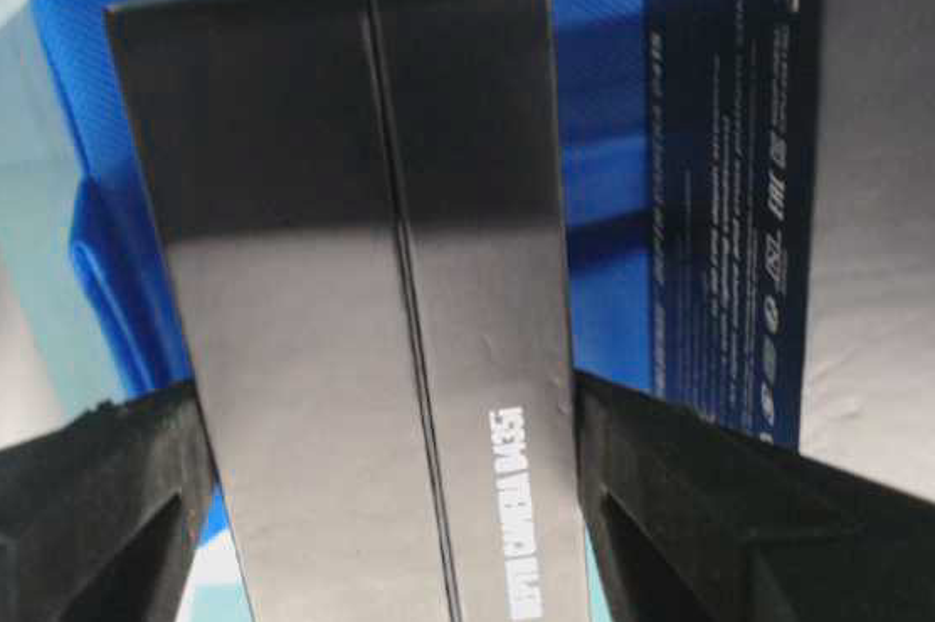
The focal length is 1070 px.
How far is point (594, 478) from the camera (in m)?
0.15
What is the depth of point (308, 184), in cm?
13.1
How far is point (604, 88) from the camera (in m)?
0.20
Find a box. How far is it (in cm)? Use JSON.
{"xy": [350, 160], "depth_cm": 12.9}
